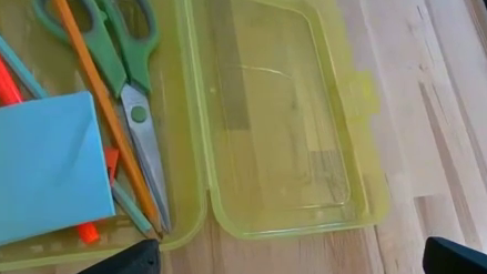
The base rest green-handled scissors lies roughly 200 mm from the fingertips.
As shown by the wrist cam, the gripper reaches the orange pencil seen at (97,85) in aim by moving up.
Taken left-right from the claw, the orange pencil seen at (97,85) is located 116 mm to the left.
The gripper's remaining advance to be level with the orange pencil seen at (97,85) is 138 mm.
